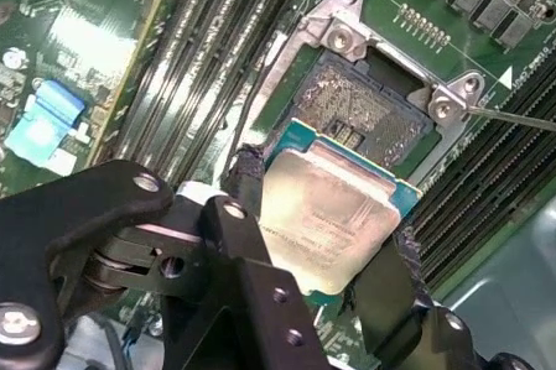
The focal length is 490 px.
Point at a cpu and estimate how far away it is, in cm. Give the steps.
Location: (332, 213)
Edge pixels: (266, 171), (377, 251)
Apparent size = √((377 - 266)² + (251 - 171)²) = 137 px
True size ≈ 4.3 cm
Depth = focal length × true size / apparent size = 490 × 4.3 / 137 = 15.4 cm
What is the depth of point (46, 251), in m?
0.075
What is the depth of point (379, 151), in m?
0.196
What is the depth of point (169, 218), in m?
0.106
